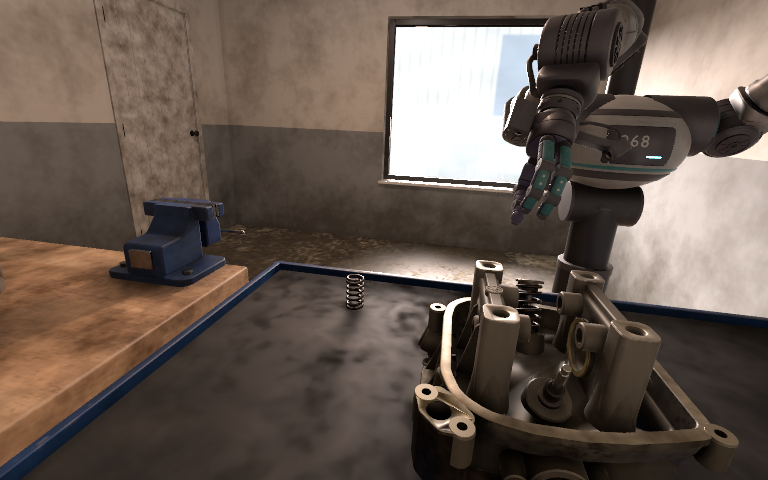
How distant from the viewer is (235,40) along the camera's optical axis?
3522mm

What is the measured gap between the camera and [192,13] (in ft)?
10.306

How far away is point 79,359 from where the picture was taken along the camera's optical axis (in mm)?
440

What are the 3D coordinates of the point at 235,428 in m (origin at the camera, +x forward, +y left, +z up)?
(0.255, 0.106, -0.135)

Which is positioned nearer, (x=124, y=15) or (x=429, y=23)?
(x=124, y=15)

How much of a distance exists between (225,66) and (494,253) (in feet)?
10.841

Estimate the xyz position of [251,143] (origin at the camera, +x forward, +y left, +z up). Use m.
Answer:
(3.806, 1.414, 1.030)

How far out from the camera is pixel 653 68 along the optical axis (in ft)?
7.626

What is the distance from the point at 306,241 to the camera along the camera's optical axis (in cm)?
365.4

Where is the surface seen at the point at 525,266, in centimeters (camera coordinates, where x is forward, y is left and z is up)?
(324.8, -128.9, -24.1)

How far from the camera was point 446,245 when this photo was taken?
372.8 cm

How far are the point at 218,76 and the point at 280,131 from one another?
0.779 metres

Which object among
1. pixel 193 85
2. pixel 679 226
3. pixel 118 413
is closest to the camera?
pixel 118 413

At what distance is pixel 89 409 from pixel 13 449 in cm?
19.9

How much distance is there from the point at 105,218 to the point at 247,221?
161.7 centimetres

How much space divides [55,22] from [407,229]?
298.1cm

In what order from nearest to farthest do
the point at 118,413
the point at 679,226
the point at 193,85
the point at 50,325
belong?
1. the point at 118,413
2. the point at 50,325
3. the point at 679,226
4. the point at 193,85

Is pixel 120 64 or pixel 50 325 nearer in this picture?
pixel 50 325

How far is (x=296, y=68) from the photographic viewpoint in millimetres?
3490

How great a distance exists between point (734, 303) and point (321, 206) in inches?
128.35

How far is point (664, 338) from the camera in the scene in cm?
39.5

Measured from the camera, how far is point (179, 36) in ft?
9.929

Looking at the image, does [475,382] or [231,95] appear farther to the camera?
[231,95]
